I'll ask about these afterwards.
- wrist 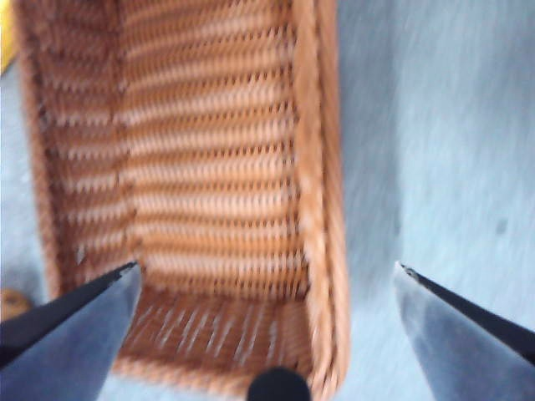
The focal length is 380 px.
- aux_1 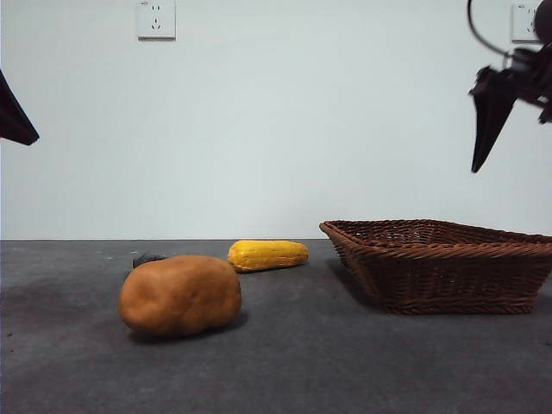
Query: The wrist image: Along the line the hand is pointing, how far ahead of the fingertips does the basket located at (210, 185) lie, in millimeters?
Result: 142
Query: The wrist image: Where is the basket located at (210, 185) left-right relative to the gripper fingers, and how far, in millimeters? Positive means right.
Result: -45
